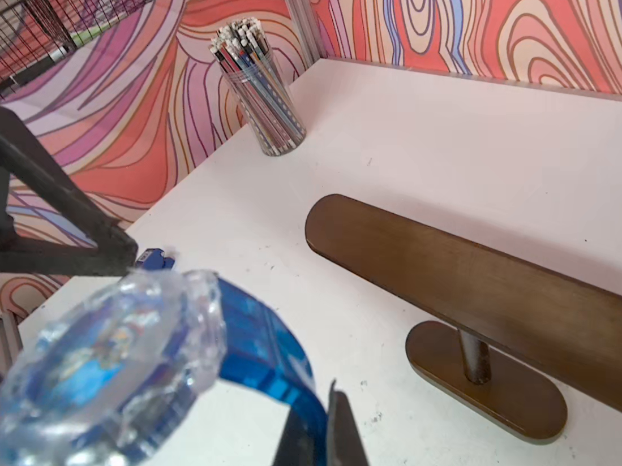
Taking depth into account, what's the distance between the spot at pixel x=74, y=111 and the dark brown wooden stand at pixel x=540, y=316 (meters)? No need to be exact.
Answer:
0.67
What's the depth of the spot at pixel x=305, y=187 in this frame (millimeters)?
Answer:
564
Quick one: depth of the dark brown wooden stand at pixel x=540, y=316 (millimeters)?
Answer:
193
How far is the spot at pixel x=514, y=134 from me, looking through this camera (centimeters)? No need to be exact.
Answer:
48
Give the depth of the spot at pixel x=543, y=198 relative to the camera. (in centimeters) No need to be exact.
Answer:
41
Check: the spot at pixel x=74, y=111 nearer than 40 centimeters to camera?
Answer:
No
